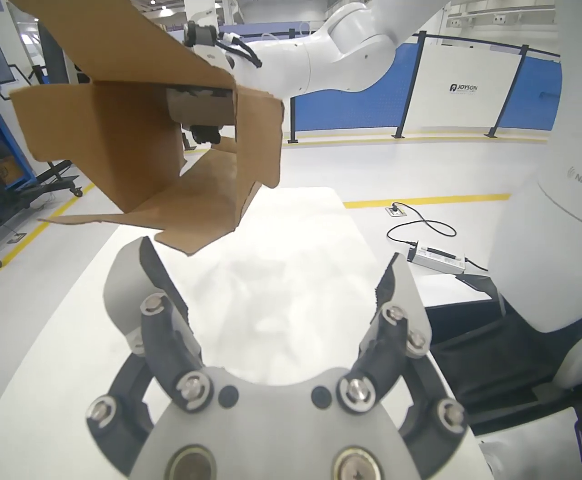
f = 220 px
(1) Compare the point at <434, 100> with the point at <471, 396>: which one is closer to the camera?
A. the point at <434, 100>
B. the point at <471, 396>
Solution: B
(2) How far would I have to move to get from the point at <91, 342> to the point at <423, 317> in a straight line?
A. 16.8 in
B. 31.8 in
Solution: A
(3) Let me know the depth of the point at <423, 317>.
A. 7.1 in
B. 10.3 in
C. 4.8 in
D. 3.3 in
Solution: D
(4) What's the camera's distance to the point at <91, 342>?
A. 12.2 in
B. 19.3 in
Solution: A
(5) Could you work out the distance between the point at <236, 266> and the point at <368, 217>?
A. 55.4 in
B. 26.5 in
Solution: A
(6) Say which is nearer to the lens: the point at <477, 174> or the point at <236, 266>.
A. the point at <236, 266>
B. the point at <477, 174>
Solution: A
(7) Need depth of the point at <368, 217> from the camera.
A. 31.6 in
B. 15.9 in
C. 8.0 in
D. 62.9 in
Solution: D
